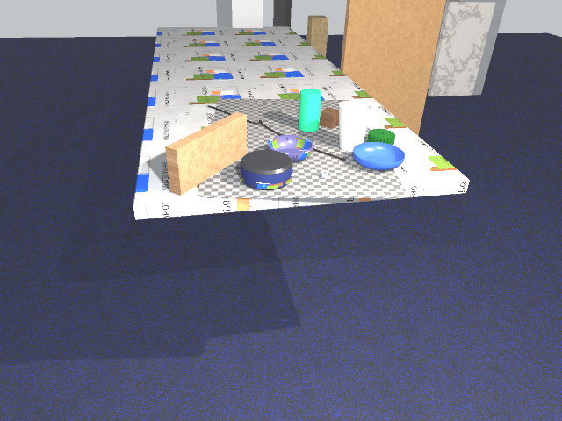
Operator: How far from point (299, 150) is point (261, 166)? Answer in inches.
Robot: ~6 in.
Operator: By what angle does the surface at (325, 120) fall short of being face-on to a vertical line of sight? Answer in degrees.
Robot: ~90°.
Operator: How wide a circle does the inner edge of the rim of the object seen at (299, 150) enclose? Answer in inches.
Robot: ~3 in.
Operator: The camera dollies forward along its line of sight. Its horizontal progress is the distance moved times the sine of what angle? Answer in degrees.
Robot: ~58°.
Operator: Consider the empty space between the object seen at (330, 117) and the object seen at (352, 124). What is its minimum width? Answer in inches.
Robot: ~3 in.
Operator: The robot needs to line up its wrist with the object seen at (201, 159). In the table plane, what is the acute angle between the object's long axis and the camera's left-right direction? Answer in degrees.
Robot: ~60°.
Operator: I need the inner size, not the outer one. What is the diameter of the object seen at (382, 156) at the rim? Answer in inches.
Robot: ~3 in.
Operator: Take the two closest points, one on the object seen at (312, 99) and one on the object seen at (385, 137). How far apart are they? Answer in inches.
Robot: ~4 in.
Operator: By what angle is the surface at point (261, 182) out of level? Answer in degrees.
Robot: ~90°.
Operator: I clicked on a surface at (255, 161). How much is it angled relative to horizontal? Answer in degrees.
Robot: ~0°.
